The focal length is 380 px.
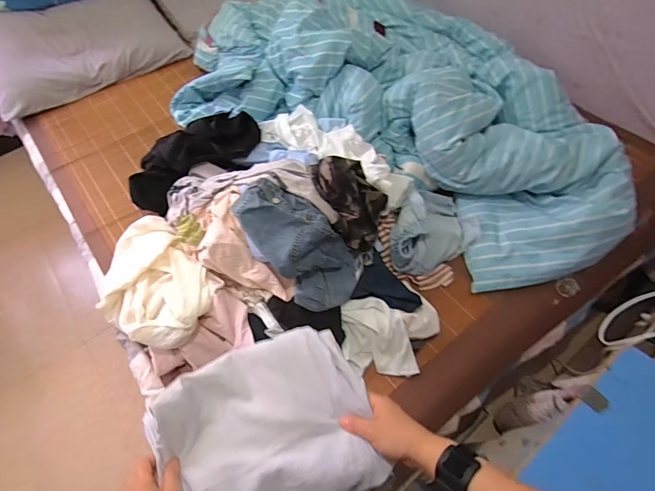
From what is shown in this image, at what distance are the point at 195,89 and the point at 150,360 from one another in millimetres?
806

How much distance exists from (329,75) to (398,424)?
96.7 centimetres

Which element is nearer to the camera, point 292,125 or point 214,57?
point 292,125

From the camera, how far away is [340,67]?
3.673ft

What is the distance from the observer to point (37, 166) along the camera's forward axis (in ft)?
3.77

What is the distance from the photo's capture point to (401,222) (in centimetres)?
99.6

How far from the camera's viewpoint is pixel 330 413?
1.677 feet

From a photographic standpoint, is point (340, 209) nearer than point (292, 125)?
Yes

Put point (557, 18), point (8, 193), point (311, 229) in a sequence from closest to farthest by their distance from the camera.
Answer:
point (311, 229) → point (557, 18) → point (8, 193)

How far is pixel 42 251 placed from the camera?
4.977ft

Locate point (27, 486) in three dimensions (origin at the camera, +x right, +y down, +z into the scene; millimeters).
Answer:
(-890, 713, 1057)

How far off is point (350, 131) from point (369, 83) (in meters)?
0.19

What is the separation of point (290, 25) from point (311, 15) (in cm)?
7.2

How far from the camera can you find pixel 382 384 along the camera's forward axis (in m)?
0.88

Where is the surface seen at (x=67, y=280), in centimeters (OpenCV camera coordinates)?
(-101.8, 13.7, 140.6)

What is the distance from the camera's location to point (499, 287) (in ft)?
3.25

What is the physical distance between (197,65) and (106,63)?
1.081 feet

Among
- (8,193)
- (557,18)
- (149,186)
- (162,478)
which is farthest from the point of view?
(8,193)

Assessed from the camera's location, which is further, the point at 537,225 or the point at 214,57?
the point at 214,57

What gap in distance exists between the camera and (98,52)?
135.8cm

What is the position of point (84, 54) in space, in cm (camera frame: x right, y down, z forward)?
(-90.4, -71.0, 134.1)

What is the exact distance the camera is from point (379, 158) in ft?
3.38

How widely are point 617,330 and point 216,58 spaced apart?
1.44 metres
